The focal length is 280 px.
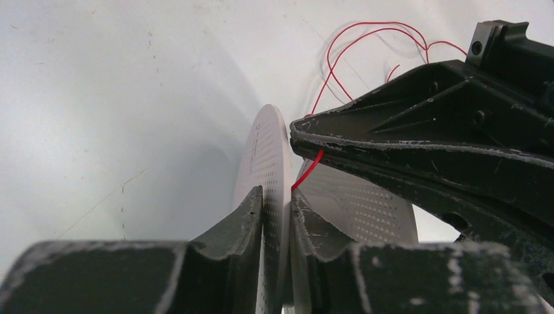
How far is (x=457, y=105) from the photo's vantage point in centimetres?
12.4

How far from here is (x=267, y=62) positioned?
13.16 inches

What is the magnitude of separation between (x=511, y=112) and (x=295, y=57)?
0.273 metres

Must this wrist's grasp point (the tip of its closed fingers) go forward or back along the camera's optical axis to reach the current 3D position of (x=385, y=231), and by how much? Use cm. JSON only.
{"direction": "forward", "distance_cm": 3.8}

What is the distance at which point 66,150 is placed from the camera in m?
0.264

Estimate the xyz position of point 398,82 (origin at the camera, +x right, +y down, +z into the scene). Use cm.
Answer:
(6.0, -3.7, 14.0)

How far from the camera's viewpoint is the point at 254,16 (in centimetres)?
33.8

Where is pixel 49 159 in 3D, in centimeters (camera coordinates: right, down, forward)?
(-21.4, 0.2, 26.0)

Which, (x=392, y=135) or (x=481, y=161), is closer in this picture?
(x=481, y=161)

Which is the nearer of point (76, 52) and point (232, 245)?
point (232, 245)

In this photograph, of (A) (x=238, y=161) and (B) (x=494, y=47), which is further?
(A) (x=238, y=161)

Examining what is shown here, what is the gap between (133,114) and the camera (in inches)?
11.24

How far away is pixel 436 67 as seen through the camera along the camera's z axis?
0.136m

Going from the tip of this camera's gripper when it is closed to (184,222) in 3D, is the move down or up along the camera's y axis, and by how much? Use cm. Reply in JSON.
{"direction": "down", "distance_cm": 4.7}

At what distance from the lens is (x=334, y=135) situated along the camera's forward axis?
127mm

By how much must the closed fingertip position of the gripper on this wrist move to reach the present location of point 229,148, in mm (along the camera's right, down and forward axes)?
(-52, -28, 158)

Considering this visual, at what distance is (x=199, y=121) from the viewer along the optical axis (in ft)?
0.993

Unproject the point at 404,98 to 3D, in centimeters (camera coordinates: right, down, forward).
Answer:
(6.4, -3.0, 14.2)

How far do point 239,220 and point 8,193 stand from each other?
0.896 feet

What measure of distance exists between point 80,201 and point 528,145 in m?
0.323

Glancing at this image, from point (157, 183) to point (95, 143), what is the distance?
6.9 cm

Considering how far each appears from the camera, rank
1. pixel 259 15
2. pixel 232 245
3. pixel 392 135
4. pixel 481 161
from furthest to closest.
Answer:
pixel 259 15
pixel 392 135
pixel 481 161
pixel 232 245

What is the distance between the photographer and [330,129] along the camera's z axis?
0.430 ft

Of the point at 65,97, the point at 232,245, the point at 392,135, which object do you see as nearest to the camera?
the point at 232,245

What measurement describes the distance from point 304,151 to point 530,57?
0.100m

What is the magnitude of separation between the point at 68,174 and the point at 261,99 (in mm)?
207

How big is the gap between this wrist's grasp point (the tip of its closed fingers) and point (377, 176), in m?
0.053
